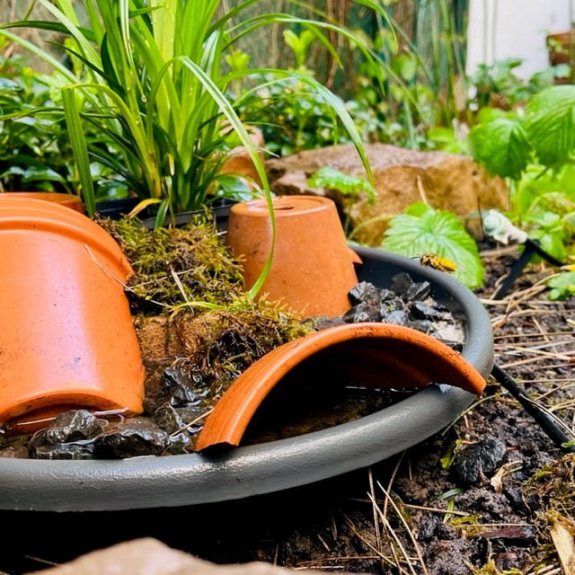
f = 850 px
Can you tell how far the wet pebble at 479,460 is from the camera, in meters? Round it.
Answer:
Estimated at 0.32 meters.
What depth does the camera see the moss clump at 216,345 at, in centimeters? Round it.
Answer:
34 centimeters from the camera.
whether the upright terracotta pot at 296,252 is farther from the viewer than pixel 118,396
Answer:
yes
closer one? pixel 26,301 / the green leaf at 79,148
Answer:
It's pixel 26,301.
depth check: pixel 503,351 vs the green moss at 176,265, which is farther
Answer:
Pixel 503,351 is further.
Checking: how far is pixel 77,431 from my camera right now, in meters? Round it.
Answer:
Roughly 0.29 meters.
